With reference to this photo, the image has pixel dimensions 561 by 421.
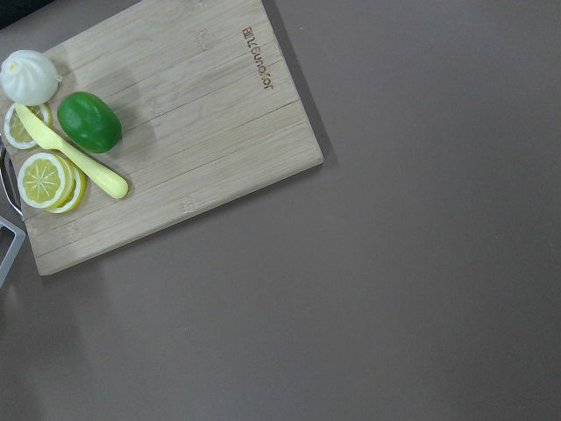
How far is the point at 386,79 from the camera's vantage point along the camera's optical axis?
1.303ft

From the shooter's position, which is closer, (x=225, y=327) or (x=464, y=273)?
(x=464, y=273)

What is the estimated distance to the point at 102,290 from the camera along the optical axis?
440 mm

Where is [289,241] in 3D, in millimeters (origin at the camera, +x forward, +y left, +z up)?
(405, -9, -28)

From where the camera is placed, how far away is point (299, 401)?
0.393 m

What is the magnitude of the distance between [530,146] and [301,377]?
30.2cm

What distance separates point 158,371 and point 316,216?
0.753 ft

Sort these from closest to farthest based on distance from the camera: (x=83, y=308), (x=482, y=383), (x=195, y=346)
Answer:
(x=482, y=383) → (x=195, y=346) → (x=83, y=308)

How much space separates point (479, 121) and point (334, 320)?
23.1 centimetres

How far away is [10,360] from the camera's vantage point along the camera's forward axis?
45.7 cm

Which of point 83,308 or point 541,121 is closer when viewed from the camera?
point 541,121

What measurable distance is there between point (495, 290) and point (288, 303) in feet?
0.622

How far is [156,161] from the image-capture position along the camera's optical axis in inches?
16.57

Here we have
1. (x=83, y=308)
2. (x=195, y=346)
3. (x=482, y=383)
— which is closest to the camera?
(x=482, y=383)

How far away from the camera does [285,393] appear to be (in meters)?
0.396

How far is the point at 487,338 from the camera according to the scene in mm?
365

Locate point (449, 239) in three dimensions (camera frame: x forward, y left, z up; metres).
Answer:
(0.377, -0.155, -0.024)

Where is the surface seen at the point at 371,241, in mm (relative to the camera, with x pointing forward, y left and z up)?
(390, -86, -27)

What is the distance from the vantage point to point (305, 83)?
412mm

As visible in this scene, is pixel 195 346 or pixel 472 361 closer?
pixel 472 361

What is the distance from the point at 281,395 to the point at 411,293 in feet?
0.522

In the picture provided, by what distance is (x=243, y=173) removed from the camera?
0.403 meters
